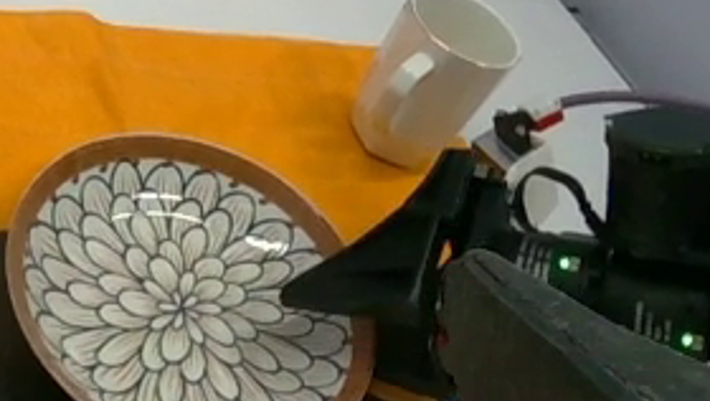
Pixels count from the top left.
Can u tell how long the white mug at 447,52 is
5.0 inches

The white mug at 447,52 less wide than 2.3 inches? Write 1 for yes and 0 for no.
0

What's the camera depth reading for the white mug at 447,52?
24.7 inches

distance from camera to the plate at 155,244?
22.2 inches

